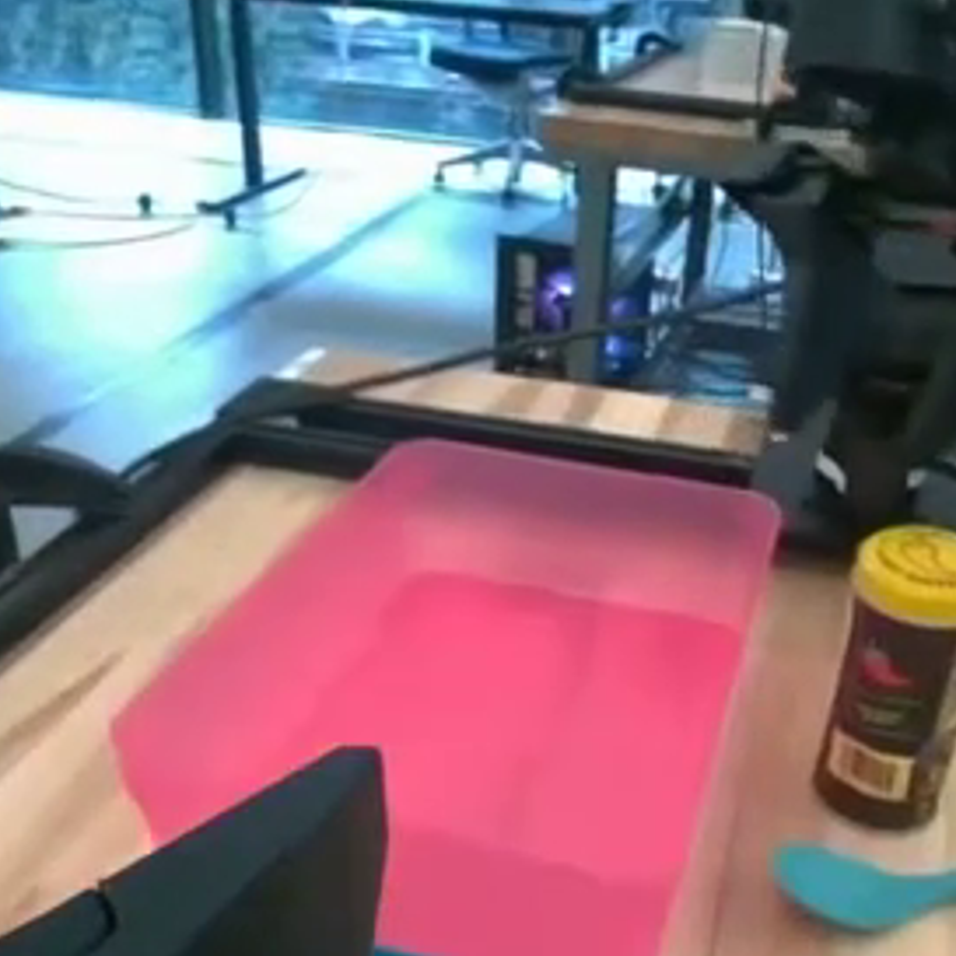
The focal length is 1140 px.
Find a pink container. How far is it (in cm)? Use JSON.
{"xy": [495, 628], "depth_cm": 53.6}
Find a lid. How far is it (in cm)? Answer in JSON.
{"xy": [929, 576], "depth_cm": 38.7}
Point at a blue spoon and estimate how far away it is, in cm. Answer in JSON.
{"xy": [859, 898], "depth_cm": 39.6}
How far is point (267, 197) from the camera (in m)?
4.19
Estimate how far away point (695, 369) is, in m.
2.73
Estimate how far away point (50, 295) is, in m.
3.31
